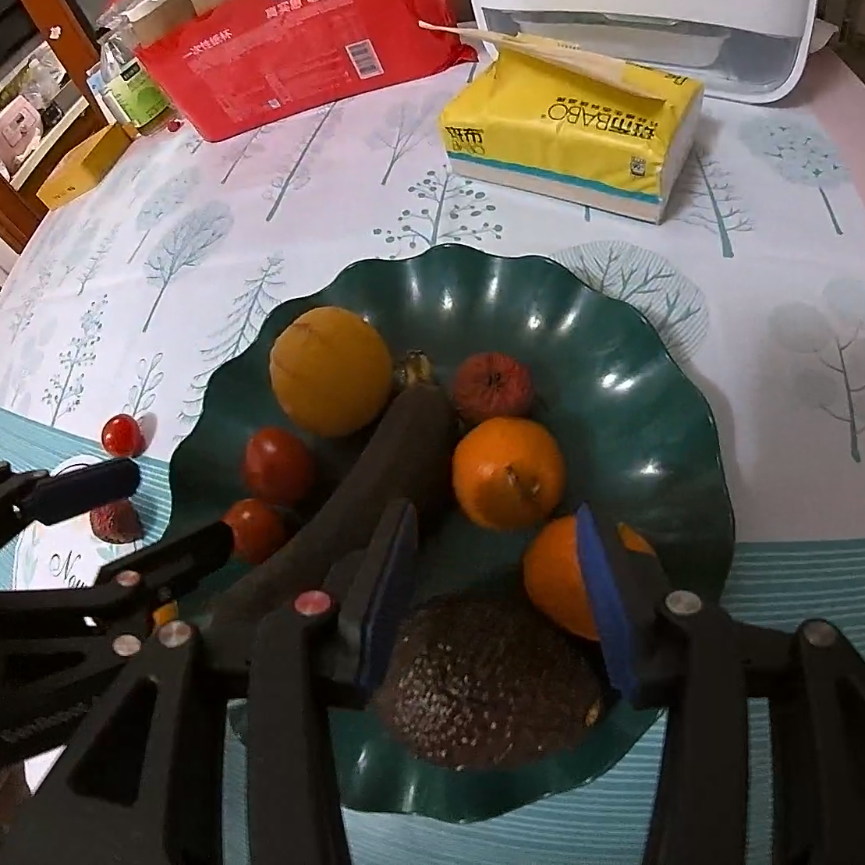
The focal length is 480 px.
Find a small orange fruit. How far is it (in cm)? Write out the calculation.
Position in the image: (508, 465)
Opposite edges: (452, 473), (565, 473)
Apparent size = 565 − 452 = 113 px
Actual size ≈ 3.7 cm
Depth = focal length × actual size / apparent size = 480 × 3.7 / 113 = 15.7 cm
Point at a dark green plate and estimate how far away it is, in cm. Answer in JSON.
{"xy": [630, 423], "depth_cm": 17.7}
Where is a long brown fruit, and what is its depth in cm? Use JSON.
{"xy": [405, 462], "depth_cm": 16.2}
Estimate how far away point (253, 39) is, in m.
0.28
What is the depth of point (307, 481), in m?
0.18
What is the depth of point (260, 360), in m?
0.21
